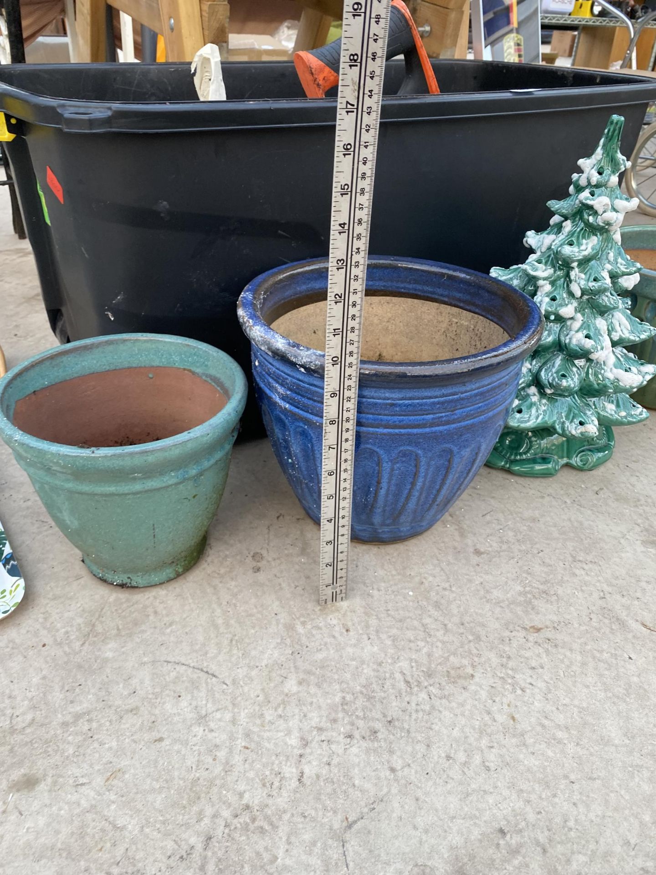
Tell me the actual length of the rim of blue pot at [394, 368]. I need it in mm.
293 millimetres or so.
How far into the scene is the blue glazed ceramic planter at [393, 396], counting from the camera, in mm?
733 millimetres.
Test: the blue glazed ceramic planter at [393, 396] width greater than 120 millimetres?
yep
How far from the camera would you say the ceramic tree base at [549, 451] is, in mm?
1022 millimetres.
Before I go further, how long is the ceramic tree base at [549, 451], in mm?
It's 159 millimetres long.
